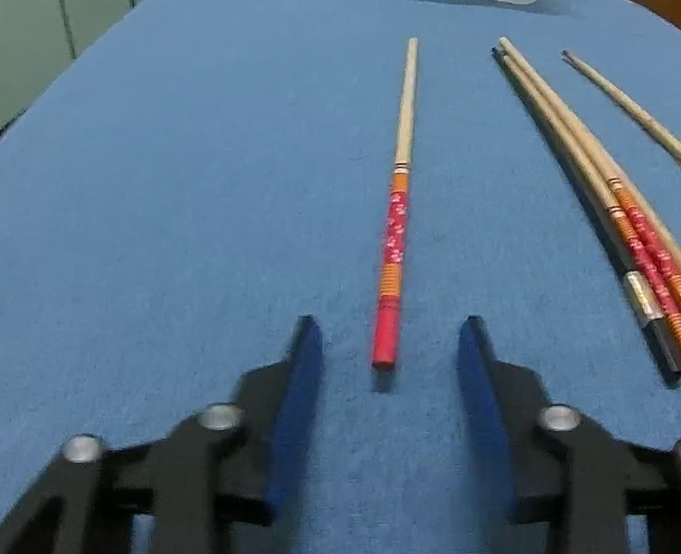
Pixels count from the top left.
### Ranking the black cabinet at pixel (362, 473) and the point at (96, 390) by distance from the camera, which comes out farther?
I'd need a view that shows the black cabinet, and this one doesn't.

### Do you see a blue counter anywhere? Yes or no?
yes

